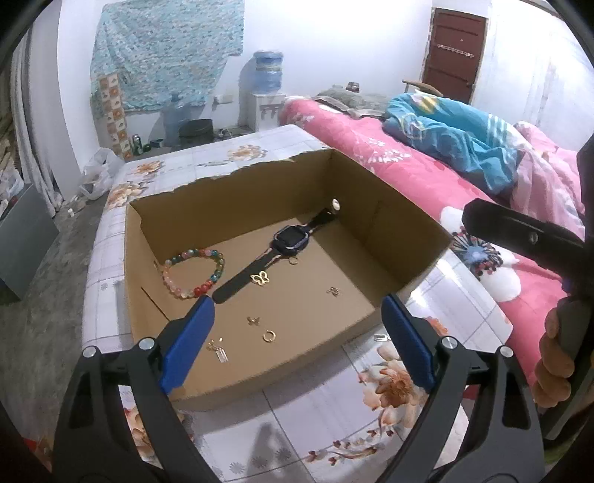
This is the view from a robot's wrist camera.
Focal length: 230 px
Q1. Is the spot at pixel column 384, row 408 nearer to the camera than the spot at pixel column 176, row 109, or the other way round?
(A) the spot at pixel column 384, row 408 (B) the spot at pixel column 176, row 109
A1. (A)

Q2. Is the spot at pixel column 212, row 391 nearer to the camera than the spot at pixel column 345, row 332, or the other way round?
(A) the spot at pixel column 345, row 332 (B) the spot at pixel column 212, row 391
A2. (B)

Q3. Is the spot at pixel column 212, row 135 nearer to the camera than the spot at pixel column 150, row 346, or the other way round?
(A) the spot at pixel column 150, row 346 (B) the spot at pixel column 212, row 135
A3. (A)

